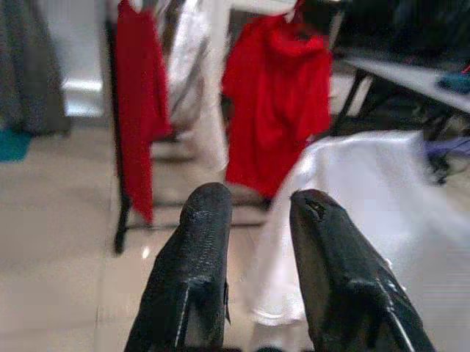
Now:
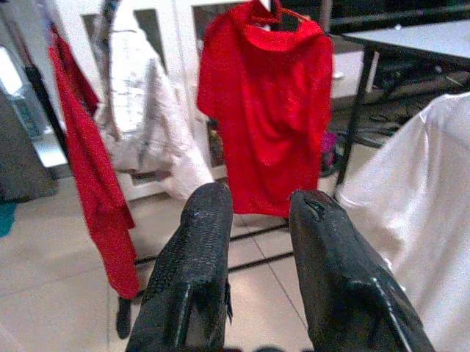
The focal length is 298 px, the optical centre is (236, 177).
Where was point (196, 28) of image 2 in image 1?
[229, 27]
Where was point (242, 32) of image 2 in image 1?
[268, 36]
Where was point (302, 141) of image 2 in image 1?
[294, 130]
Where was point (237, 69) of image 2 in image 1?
[258, 64]
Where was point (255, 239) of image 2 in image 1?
[235, 211]
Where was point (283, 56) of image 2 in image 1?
[295, 62]
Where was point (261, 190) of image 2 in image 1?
[252, 166]
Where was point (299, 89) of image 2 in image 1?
[300, 90]
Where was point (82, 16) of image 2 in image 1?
out of view
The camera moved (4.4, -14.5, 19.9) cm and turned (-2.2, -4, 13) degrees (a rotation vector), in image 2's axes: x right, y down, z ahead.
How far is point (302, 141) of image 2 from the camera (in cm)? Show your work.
Match in image 1: (294, 130)
Lens distortion: small
Corrected for the turn = (294, 130) rotated by (2.2, 4, -13) degrees = (303, 103)
Parallax in y = 103 - 141 = -38 px
Pixels from centre = 103 - 177 = -74 px
Depth = (focal length * move down - pixels from centre * move ahead) / parallax = (298 * (-14.5) - (-74) * 19.9) / (-38) = (-4321 - (-1472.6)) / (-38) = -2848.4 / (-38) = 75.0 cm
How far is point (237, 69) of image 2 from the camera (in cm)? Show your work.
Match in image 1: (258, 64)
Lens distortion: small
Corrected for the turn = (258, 64) rotated by (2.2, 4, -13) degrees = (251, 46)
Parallax in y = 46 - 69 = -23 px
Pixels from centre = 46 - 177 = -131 px
Depth = (focal length * move down - pixels from centre * move ahead) / parallax = (298 * (-14.5) - (-131) * 19.9) / (-23) = (-4321 - (-2606.9)) / (-23) = -1714.1 / (-23) = 74.5 cm
